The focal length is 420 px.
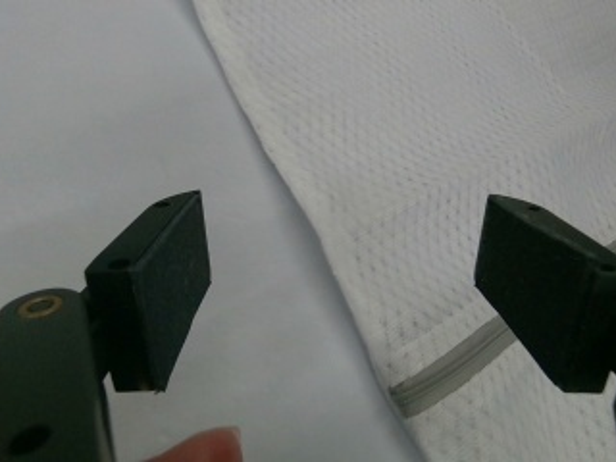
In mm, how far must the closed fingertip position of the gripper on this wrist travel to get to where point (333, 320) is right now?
62

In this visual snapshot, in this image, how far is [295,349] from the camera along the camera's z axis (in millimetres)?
155

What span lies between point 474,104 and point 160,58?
0.550 feet

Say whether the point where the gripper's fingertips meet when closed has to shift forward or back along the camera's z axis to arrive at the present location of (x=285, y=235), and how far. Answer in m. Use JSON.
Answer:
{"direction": "forward", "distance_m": 0.061}

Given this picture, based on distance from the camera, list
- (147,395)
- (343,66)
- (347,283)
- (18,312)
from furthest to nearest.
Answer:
1. (343,66)
2. (347,283)
3. (147,395)
4. (18,312)

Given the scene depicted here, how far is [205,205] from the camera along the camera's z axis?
6.63 inches

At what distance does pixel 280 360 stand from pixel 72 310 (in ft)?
0.305

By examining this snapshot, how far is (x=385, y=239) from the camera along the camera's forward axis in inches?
7.17

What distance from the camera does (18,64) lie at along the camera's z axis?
0.171 meters

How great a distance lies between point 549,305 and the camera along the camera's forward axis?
0.083 m

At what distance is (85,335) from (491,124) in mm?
229

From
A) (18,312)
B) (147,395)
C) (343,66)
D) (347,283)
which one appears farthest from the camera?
(343,66)

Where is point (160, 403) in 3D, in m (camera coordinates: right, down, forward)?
(-0.048, 0.056, 0.137)

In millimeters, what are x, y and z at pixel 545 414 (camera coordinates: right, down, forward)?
(98, 76, 169)

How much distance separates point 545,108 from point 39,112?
265mm

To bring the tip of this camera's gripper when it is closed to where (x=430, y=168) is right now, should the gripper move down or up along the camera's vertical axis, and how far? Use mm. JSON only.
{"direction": "up", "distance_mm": 33}

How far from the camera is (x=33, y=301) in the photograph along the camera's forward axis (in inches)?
2.86

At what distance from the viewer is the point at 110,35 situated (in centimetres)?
18.8

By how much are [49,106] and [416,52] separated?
189 mm

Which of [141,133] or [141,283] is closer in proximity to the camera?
[141,283]

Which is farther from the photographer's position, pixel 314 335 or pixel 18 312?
pixel 314 335

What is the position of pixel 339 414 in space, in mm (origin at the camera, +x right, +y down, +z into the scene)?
(12, 66, 150)

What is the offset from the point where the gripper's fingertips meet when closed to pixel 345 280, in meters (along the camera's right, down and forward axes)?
(0.003, 0.018, 0.058)

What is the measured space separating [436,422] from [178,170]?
141mm

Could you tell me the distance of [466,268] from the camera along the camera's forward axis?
188 millimetres

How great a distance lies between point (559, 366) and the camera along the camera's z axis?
0.264 feet

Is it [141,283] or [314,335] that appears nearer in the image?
[141,283]
